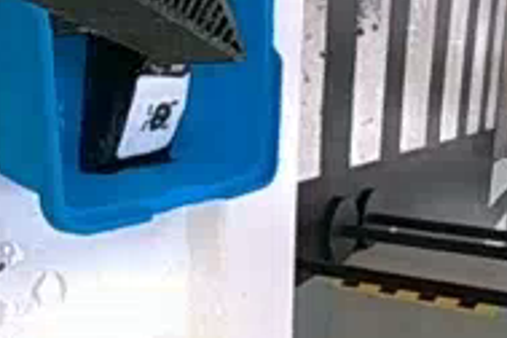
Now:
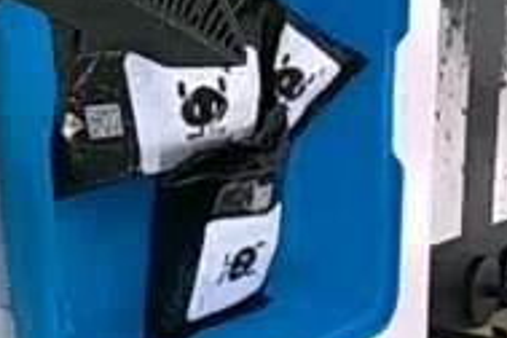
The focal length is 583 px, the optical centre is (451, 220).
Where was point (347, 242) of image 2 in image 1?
[236, 117]
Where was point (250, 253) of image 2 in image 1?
[166, 109]
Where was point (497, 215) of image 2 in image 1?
[355, 159]
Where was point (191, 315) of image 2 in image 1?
[120, 152]
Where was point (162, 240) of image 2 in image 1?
[94, 92]
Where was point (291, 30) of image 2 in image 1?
out of view
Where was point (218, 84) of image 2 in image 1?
out of view
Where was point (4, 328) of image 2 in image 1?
out of view
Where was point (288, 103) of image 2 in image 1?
out of view
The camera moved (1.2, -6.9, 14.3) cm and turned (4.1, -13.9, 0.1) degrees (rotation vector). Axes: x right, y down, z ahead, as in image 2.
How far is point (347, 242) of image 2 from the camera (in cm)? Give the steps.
In image 1: (236, 117)
Lens distortion: small
Without the rotation = (236, 117) rotated by (-4.1, 13.9, -0.1) degrees = (387, 164)
Parallax in y = 164 - 242 = -78 px
Pixels from centre = 164 - 220 = -56 px
Depth = (focal length * move down - pixels from centre * move ahead) / parallax = (583 * (-6.9) - (-56) * 14.3) / (-78) = (-4022.7 - (-800.8)) / (-78) = -3221.9 / (-78) = 41.3 cm
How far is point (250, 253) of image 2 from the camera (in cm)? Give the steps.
In image 1: (166, 109)
Lens distortion: small
Without the rotation = (166, 109) rotated by (-4.1, 13.9, -0.1) degrees = (327, 159)
Parallax in y = 159 - 253 = -94 px
Pixels from centre = 159 - 220 = -61 px
Depth = (focal length * move down - pixels from centre * move ahead) / parallax = (583 * (-6.9) - (-61) * 14.3) / (-94) = (-4022.7 - (-872.3)) / (-94) = -3150.4 / (-94) = 33.5 cm
